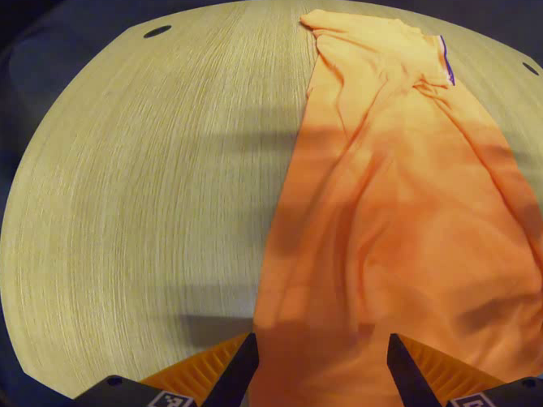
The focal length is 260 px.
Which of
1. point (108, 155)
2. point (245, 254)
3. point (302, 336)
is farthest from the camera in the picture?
point (108, 155)

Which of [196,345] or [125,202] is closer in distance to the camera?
[196,345]

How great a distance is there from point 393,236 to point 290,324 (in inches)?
3.98

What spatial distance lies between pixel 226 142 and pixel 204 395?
199 millimetres

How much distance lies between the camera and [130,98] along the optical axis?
268mm

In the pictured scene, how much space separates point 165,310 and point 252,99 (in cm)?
21.8

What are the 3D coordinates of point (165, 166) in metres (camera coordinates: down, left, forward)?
(-0.038, 0.093, 0.210)

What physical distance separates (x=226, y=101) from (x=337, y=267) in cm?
20.0

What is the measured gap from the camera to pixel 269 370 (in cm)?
14.1

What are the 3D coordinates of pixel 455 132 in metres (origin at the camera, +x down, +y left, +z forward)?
(-0.089, -0.178, 0.205)

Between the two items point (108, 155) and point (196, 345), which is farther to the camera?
point (108, 155)

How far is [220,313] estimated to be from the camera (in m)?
0.16

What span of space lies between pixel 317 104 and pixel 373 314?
20.4 centimetres

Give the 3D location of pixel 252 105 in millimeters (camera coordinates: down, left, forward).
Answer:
(-105, 22, 230)

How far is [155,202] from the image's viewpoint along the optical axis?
0.645ft

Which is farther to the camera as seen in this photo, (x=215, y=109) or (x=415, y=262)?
(x=215, y=109)

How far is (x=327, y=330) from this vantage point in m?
0.15

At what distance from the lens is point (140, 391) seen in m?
0.07

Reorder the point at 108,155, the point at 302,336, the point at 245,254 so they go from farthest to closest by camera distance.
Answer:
the point at 108,155 → the point at 245,254 → the point at 302,336

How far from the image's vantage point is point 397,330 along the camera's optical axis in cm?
14.3

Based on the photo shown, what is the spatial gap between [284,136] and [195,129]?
0.08 metres

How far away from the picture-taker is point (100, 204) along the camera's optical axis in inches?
8.03

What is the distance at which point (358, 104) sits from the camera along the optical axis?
0.22 meters
